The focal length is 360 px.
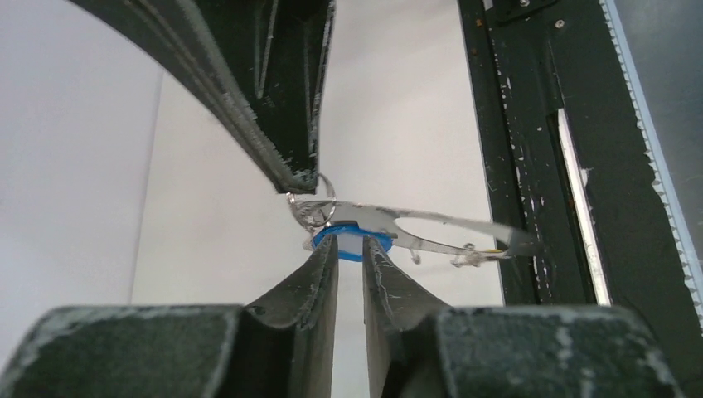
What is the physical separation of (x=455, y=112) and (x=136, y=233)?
2.259 ft

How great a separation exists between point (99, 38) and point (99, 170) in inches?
11.62

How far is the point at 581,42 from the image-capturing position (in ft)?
1.30

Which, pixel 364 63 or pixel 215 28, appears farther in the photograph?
pixel 364 63

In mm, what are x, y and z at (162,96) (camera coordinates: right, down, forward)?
(-457, -249, 848)

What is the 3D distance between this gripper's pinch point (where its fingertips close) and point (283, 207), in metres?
0.43

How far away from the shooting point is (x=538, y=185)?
386 millimetres

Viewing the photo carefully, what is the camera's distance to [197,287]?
62.6 cm

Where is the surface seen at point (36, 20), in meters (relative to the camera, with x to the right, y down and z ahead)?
(-0.595, -0.339, 0.666)

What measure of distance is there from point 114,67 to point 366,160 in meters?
0.65

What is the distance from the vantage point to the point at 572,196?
1.206 ft

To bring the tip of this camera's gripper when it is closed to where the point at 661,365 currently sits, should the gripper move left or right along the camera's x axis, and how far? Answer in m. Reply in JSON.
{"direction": "right", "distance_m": 0.029}

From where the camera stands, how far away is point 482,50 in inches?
18.30

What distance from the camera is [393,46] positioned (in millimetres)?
538

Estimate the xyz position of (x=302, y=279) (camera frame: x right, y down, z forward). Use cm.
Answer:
(-1.4, 2.1, 9.7)

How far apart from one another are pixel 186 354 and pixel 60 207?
2.634 ft

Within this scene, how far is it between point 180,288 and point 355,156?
411 millimetres

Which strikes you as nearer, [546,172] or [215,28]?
[215,28]

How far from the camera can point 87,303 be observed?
65.3 cm

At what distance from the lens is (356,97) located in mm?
549

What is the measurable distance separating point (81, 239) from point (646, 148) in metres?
0.87

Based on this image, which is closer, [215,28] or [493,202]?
[215,28]

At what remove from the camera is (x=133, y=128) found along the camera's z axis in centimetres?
79.1

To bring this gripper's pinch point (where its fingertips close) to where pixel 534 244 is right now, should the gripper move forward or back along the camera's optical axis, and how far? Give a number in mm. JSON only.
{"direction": "forward", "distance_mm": 226}

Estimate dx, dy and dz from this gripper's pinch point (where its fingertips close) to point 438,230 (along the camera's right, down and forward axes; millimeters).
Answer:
(106, 20, 285)

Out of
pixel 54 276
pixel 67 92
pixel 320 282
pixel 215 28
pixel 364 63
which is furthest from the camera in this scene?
pixel 67 92

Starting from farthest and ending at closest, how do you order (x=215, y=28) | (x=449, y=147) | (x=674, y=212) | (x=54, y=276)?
(x=54, y=276) → (x=449, y=147) → (x=674, y=212) → (x=215, y=28)
